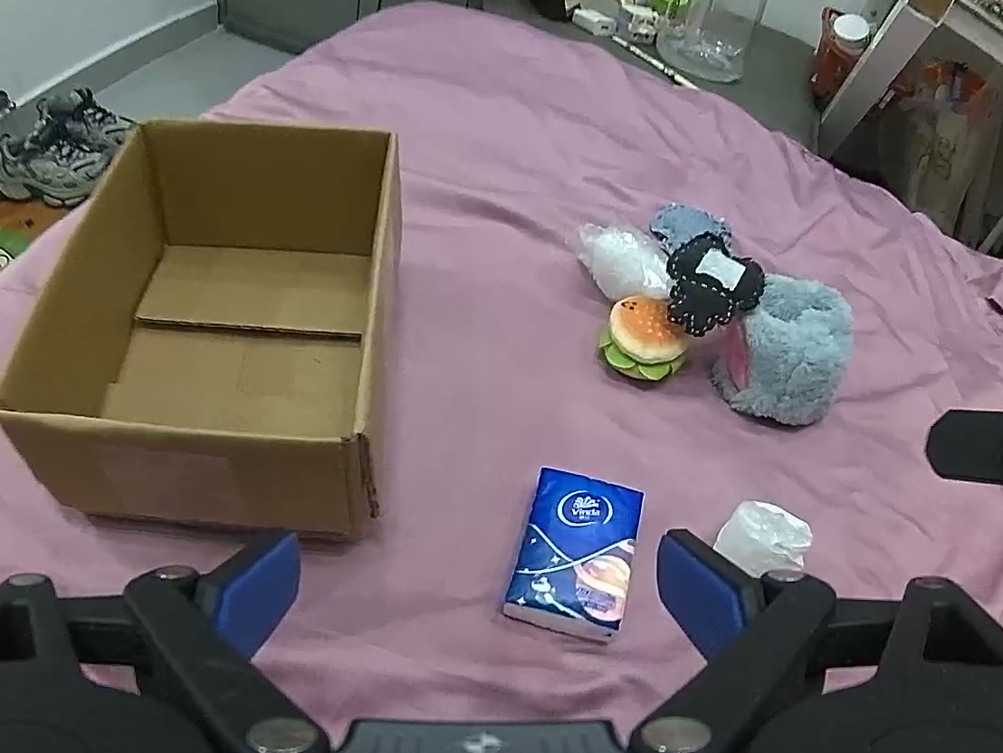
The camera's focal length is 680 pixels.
### In the robot's view, is the tissue pack narrower than 3 cm?
A) Yes
B) No
B)

### The tissue pack stays put; if you carried the empty cardboard box at pixel [215, 317] there, would you move it right or left across the image?
A) right
B) left
A)

### in the picture, is the tissue pack down or up relative to the empty cardboard box at pixel [215, 317]?
A) up
B) down
B)

